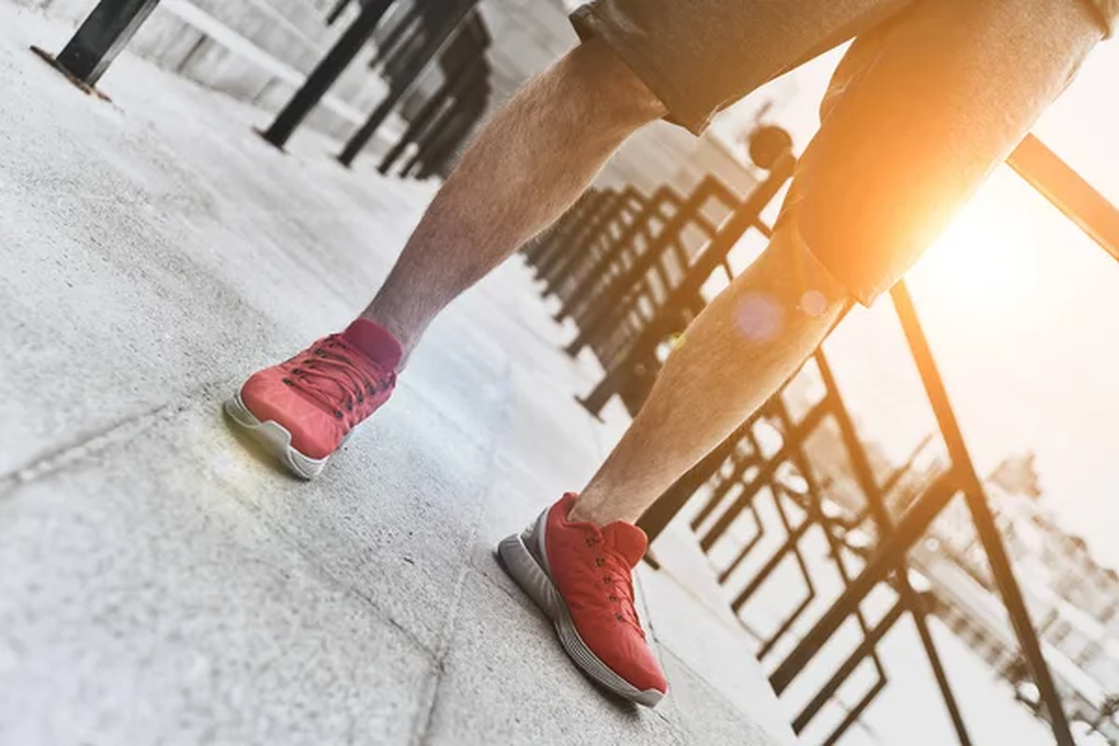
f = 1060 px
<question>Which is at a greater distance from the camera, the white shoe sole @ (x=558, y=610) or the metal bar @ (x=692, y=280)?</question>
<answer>the metal bar</answer>
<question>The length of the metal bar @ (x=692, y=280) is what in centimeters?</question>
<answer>82 cm</answer>
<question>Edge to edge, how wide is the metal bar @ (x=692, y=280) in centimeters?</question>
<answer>4 cm</answer>
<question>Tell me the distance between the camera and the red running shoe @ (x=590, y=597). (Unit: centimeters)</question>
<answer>126 cm</answer>
